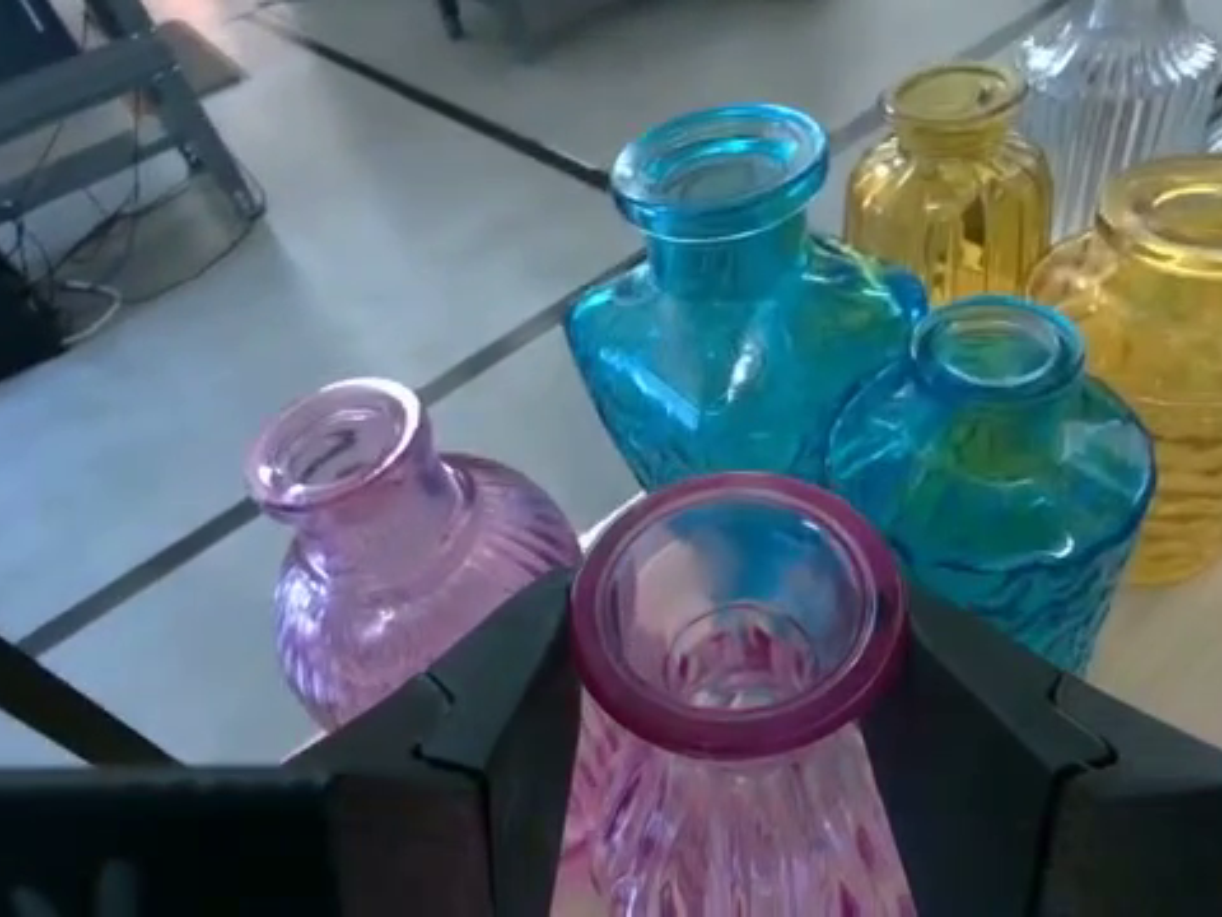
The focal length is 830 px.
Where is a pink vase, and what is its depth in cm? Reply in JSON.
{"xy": [739, 597], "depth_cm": 10.3}
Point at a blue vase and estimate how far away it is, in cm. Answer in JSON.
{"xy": [989, 449], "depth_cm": 15.1}
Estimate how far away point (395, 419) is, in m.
0.135
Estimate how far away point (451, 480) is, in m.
0.145
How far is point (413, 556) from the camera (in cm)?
13.8
